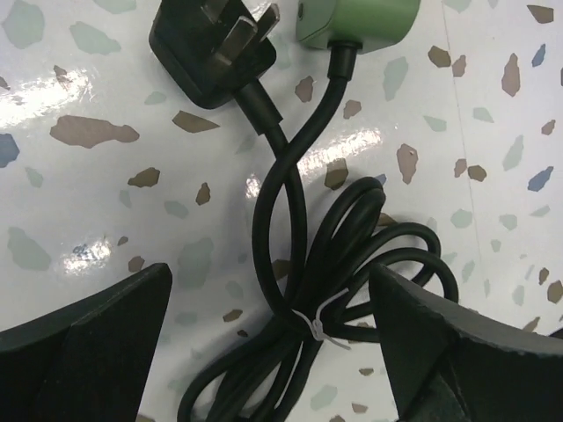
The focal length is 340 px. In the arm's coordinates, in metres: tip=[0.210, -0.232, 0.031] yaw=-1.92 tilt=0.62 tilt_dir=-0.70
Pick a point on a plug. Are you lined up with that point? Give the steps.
Plug: at (209, 43)
Spot straight below the gripper: (268, 270)
Gap right in the picture ≈ -0.021 m
Gap up in the picture ≈ 0.086 m
Picture right, in the arm's axes = (cos(yaw), sin(yaw)) = (cos(-1.92), sin(-1.92)) = (-0.342, -0.940)
Picture up, in the arm's axes = (-sin(yaw), cos(yaw)) = (0.940, -0.342)
Move = gap right × picture right + gap up × picture up = -0.021 × (-0.342, -0.940) + 0.086 × (0.940, -0.342) = (0.088, -0.010) m
New position = tip + move = (0.210, -0.232) + (0.088, -0.010) = (0.298, -0.242) m
Length of the move = √(0.088² + (-0.010)²) = 0.089 m
Lined up (within 0.02 m)? 0.089 ≥ 0.02, so no
